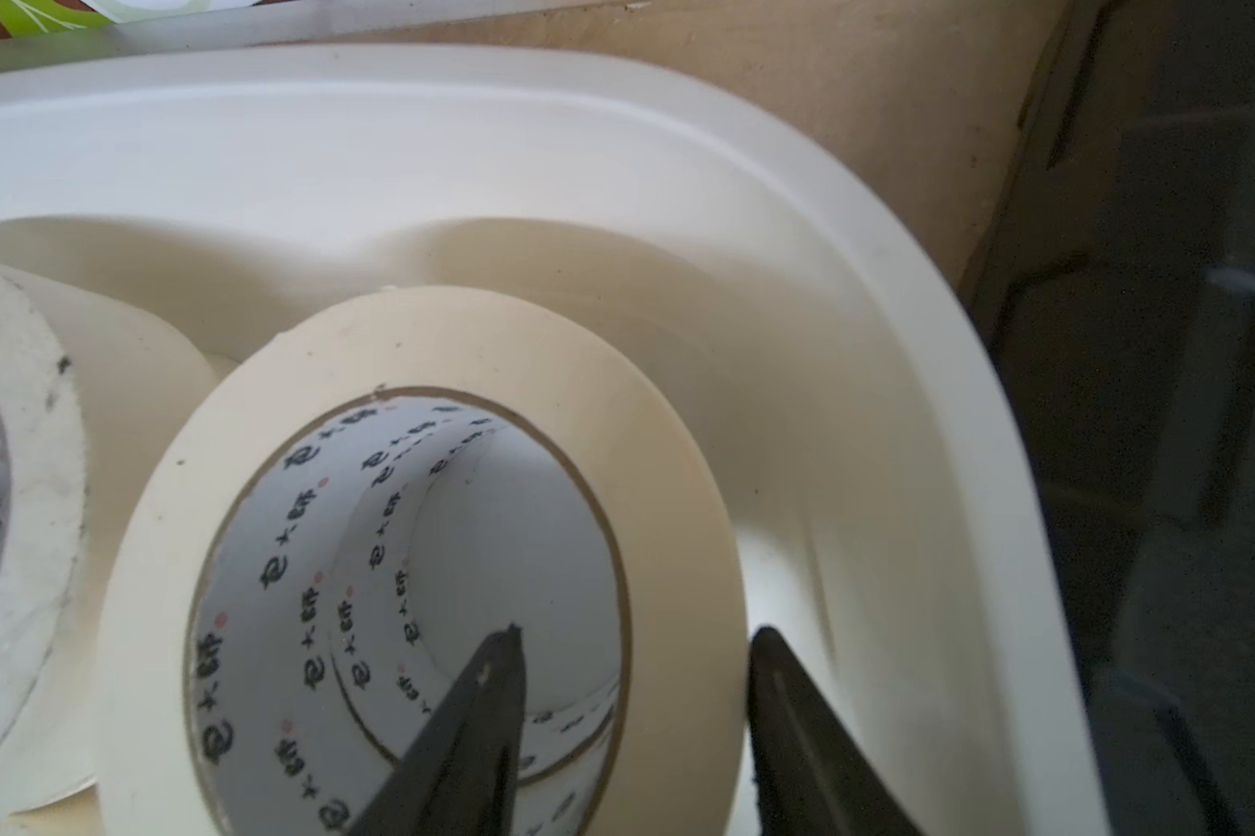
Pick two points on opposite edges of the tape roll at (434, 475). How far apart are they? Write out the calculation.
Real span ≈ 11.0 cm
Edge pixels: (118, 561), (737, 561)
Span in pixels = 737 − 118 = 619 px
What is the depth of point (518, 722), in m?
0.10
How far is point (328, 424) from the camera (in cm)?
10.1
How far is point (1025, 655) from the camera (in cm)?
6.5
